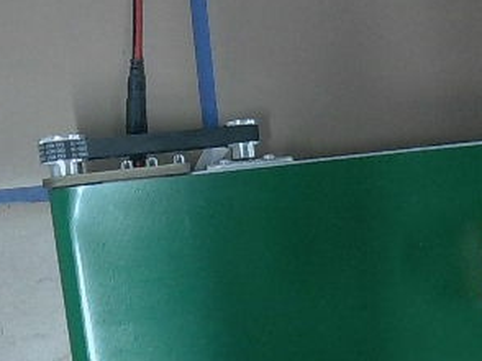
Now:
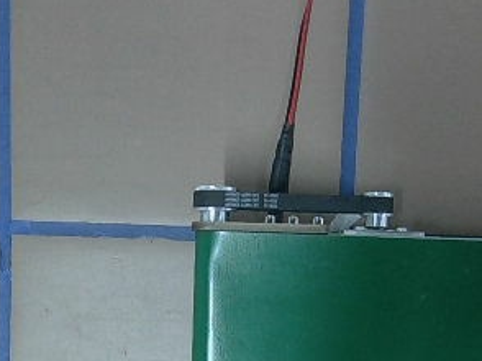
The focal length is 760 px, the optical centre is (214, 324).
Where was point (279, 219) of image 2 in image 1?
[137, 163]
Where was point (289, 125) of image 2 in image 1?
[137, 59]
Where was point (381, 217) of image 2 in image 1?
[247, 146]
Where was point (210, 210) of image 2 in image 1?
[60, 164]
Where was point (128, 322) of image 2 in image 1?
[0, 298]
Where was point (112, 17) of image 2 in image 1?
out of view
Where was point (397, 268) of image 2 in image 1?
[270, 198]
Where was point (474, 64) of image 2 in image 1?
out of view
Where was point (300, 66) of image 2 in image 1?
out of view
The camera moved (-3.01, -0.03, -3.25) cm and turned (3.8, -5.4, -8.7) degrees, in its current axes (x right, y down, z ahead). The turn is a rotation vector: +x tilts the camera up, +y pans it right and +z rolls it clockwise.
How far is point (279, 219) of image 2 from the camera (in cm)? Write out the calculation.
Same point in image 1: (137, 163)
Lens distortion: small
Without the rotation = (137, 163) rotated by (-3.8, 5.4, 8.7) degrees = (230, 211)
Shift in x = 230 - 279 = -49 px
Pixels from centre = 230 - 214 = 16 px
Depth = (focal length * move right - pixels from centre * move ahead) / shift = (760 * (-3.01) - 16 * (-3.25)) / (-49) = (-2287.6 - (-52)) / (-49) = -2235.6 / (-49) = 45.6 cm
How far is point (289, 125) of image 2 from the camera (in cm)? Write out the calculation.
Same point in image 1: (137, 59)
Lens distortion: small
Without the rotation = (137, 59) rotated by (-3.8, 5.4, 8.7) degrees = (246, 112)
Shift in x = 246 - 289 = -43 px
Pixels from centre = 246 - 214 = 32 px
Depth = (focal length * move right - pixels from centre * move ahead) / shift = (760 * (-3.01) - 32 * (-3.25)) / (-43) = (-2287.6 - (-104)) / (-43) = -2183.6 / (-43) = 50.8 cm
